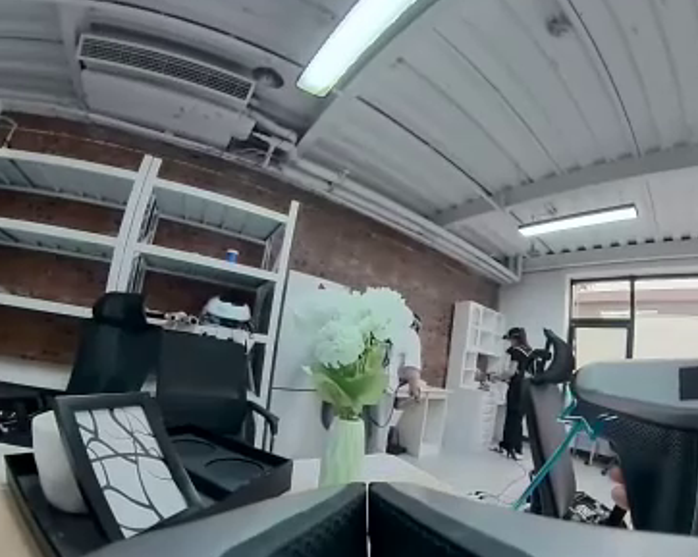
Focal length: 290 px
[INFO] the point at (x=255, y=160) range from camera (cm): 251
[INFO] dist the point at (x=128, y=473) to the point at (x=118, y=315) (cm): 131
[INFO] depth of the point at (x=128, y=473) (cm): 19
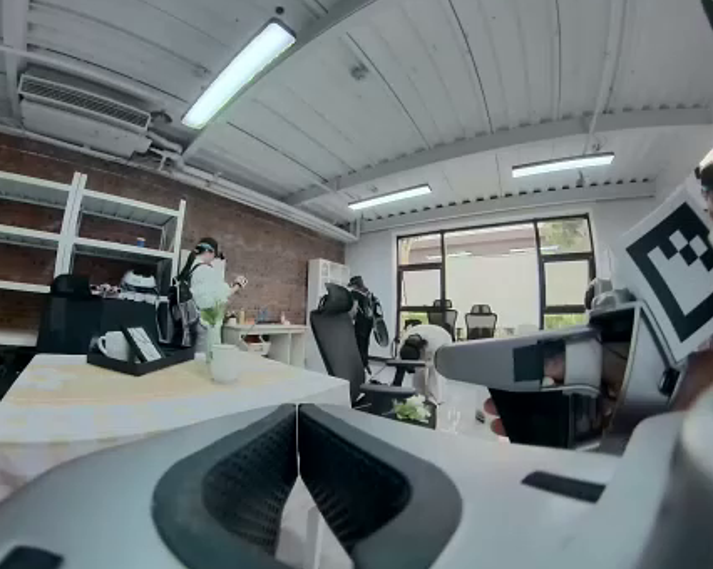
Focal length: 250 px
[INFO] the point at (x=275, y=218) range from camera (cm): 387
[INFO] dist the point at (x=471, y=213) to the point at (x=327, y=51) (cm): 359
[INFO] depth of the point at (x=327, y=51) (cm): 149
